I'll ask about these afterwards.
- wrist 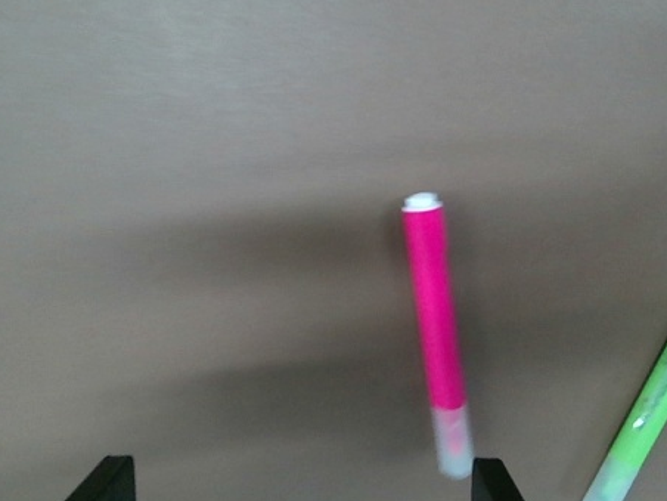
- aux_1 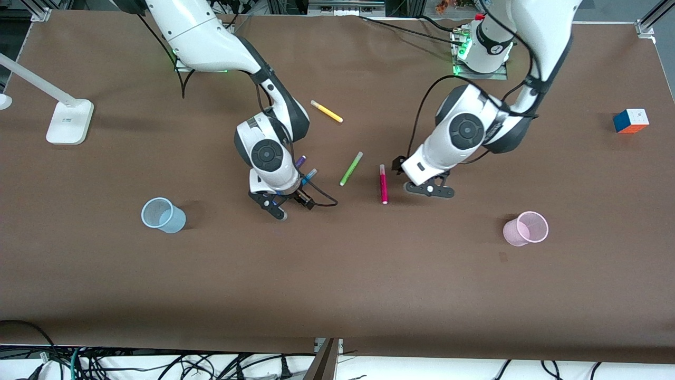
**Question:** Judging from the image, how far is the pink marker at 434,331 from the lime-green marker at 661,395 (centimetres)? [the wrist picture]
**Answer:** 11.9 cm

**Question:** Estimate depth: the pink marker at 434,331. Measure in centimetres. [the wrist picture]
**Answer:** 24.8 cm

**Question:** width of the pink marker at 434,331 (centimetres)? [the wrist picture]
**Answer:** 1.5 cm

